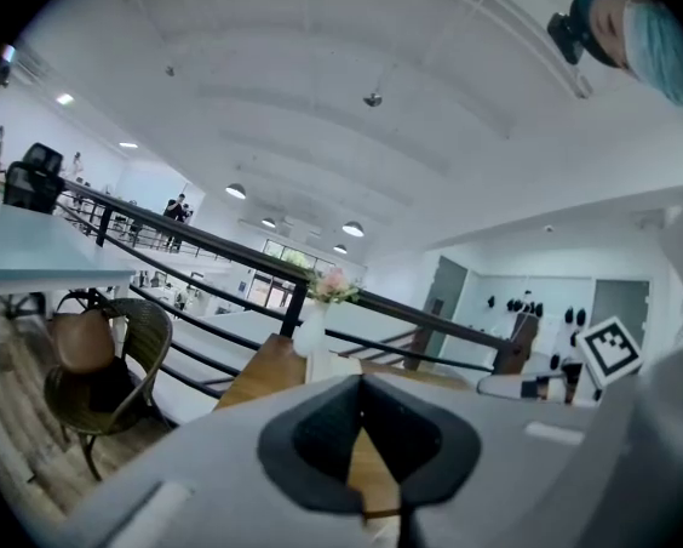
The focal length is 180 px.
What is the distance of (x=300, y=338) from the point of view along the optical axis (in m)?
0.78

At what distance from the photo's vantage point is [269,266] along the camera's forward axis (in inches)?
36.93

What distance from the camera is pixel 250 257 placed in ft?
3.04

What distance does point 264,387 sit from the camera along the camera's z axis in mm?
474

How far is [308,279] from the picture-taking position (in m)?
0.96

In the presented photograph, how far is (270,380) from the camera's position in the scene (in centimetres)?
52.6

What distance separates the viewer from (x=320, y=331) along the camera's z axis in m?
0.78

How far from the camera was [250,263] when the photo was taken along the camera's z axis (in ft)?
3.06
